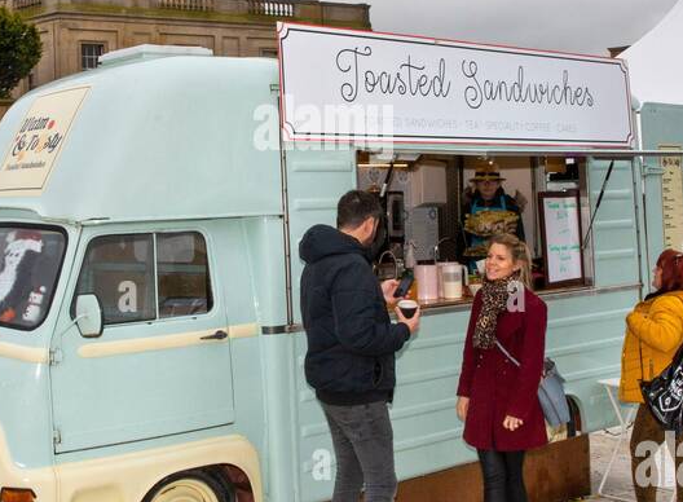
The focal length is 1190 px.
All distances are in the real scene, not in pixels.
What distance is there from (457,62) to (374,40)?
735 millimetres

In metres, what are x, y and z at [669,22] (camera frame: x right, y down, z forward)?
(4.61, -3.21, 16.63)

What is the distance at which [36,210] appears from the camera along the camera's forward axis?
21.2ft

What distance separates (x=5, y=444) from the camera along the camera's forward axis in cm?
601

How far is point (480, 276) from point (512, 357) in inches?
80.9

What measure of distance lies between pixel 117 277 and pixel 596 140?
3974 mm

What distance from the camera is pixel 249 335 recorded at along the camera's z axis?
6.81m

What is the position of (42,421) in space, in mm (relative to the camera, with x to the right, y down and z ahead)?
(-1519, 860, 6053)

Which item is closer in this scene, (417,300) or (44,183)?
(44,183)

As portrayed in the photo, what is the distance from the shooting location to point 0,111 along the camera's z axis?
111ft

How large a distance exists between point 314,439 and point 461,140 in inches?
84.7

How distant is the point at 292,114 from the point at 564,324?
2.83 meters

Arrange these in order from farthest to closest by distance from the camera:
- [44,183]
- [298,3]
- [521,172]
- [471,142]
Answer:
[298,3] → [521,172] → [471,142] → [44,183]

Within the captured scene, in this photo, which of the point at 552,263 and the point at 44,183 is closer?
the point at 44,183

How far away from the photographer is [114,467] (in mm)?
6252

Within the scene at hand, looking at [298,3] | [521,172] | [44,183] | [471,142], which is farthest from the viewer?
[298,3]

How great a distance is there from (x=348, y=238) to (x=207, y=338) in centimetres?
113

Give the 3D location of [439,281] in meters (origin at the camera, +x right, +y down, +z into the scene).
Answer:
(0.64, 0.20, 7.84)

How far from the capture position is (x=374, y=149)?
7.20 m

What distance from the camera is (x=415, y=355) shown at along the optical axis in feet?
24.2

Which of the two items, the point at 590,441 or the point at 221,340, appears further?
the point at 590,441

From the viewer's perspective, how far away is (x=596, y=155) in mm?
8857

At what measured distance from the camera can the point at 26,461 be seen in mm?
6011
